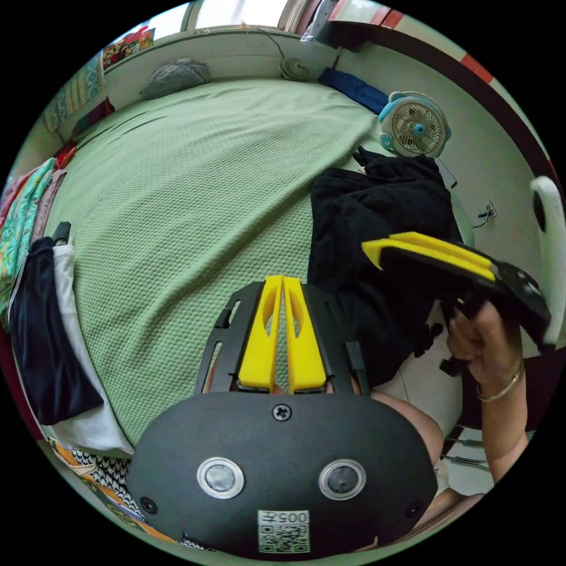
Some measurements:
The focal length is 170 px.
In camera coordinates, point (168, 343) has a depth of 184 millimetres.
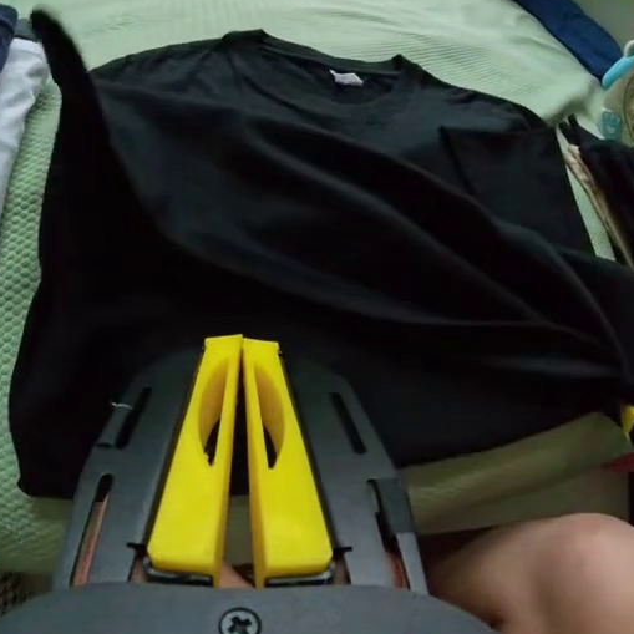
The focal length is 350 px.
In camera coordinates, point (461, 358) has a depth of 239 millimetres.
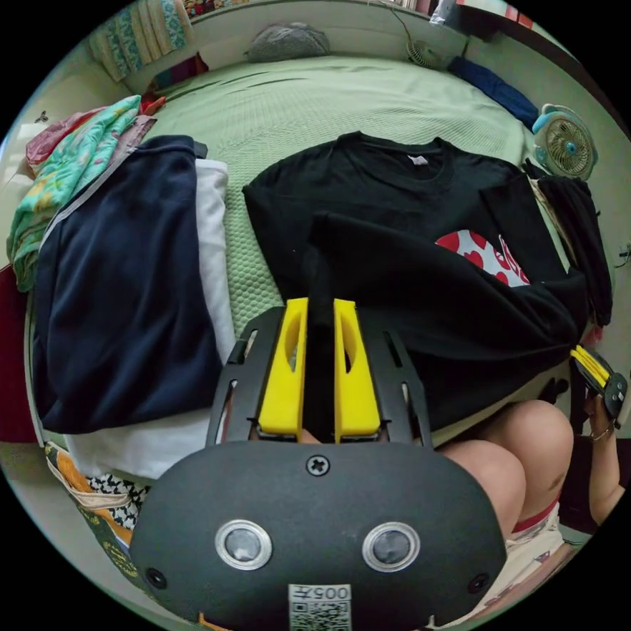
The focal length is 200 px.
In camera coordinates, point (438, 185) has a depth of 223 millimetres.
